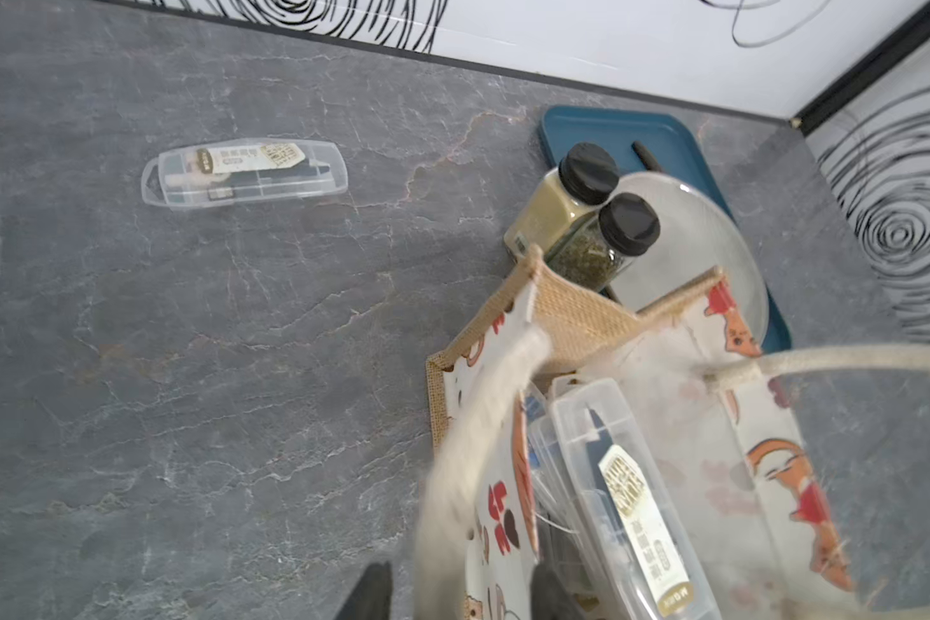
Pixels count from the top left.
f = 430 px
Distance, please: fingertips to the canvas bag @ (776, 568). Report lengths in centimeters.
21.4cm
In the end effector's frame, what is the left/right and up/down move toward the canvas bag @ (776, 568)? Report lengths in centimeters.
16.3cm right, 11.1cm down
